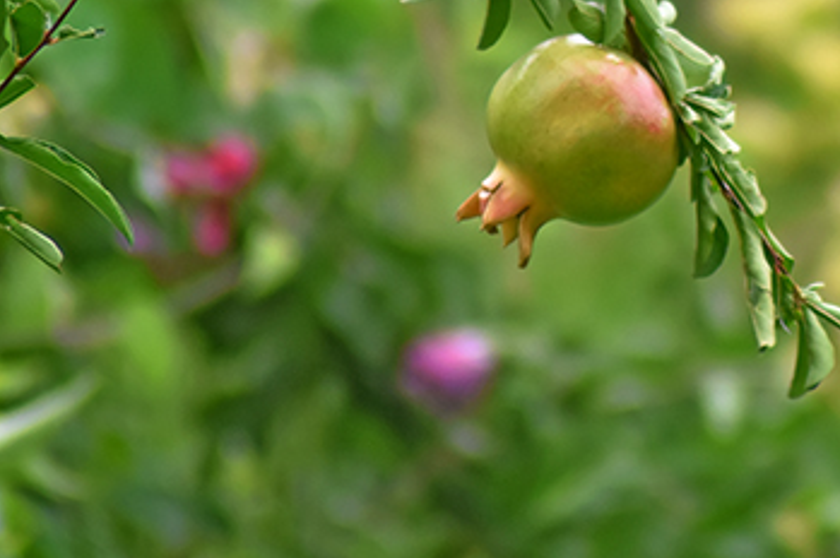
### How do the point at (285, 333) and the point at (699, 123) compare, which is closer to the camera?
the point at (699, 123)

### distance camera the leafy sprig located at (679, 73)
0.921 m

### Tell me the distance from the viewpoint to the pomegranate fruit located at (574, 143).
0.920 m

### How far from the camera would you say the point at (381, 133) is?
1.405 m

### How far back from the lens is the point at (359, 374)?
1.400 m

### So how far is the pomegranate fruit located at (574, 143) from the leafy sprig located at (679, 73)?
0.040 m

### Distance, the point at (285, 333) to the point at (699, 123)?
0.489 m

